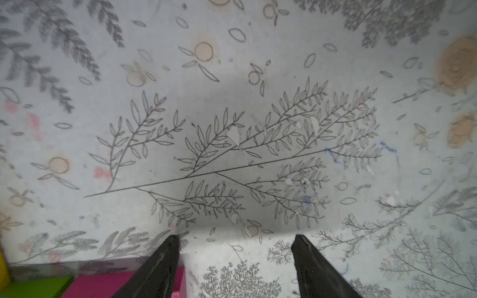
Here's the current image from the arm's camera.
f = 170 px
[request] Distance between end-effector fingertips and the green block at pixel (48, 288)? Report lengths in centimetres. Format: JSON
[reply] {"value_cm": 10.2}
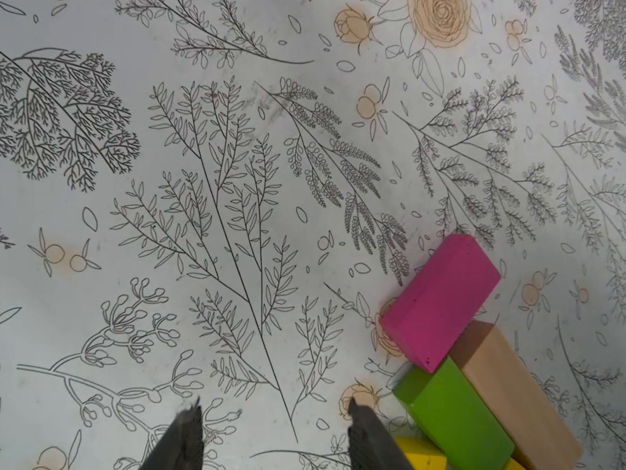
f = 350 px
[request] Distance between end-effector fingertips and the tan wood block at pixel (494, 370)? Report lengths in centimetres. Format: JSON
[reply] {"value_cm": 14.1}
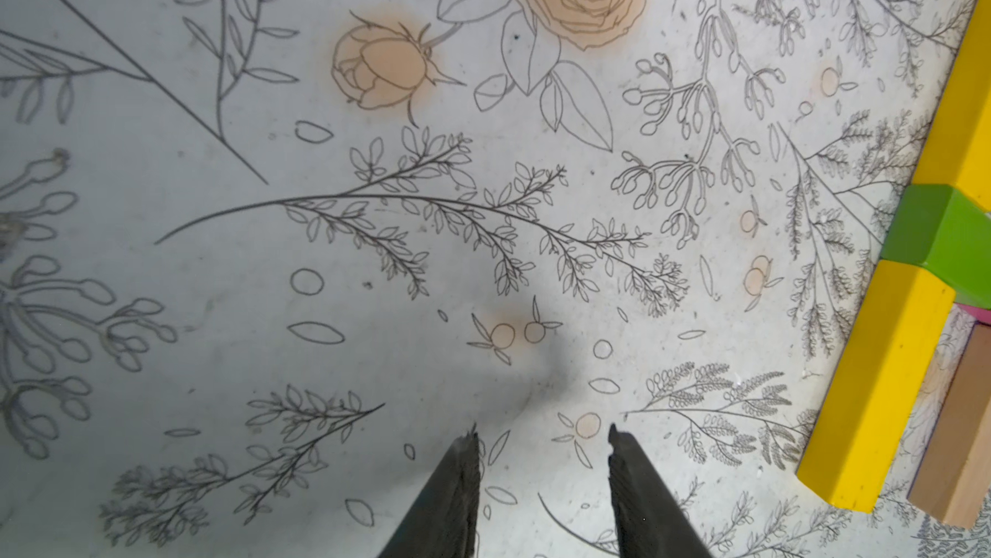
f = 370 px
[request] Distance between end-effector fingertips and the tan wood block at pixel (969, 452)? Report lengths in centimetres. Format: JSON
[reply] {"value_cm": 22.2}
